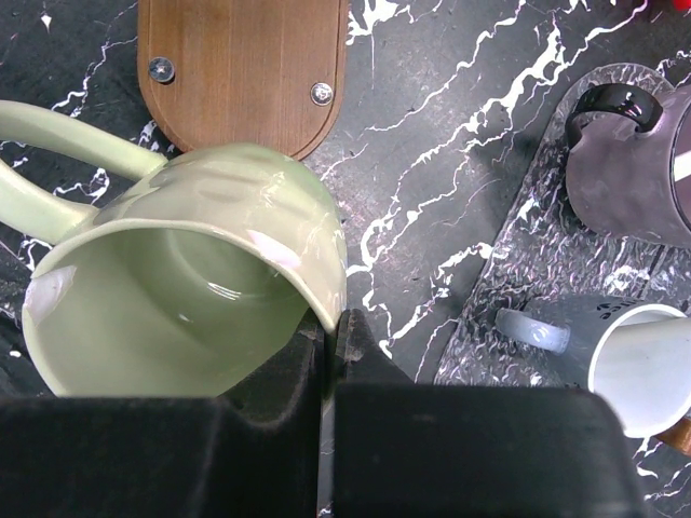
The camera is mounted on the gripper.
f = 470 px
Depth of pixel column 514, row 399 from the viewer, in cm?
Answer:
Maybe 3 cm.
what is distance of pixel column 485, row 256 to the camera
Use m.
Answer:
Looks like 0.30 m.
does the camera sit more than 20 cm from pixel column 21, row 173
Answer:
yes
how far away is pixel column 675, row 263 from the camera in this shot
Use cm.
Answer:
Roughly 32 cm from the viewpoint.
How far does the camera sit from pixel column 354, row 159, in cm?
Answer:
It's 28 cm away.
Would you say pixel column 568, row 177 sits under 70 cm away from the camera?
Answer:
yes
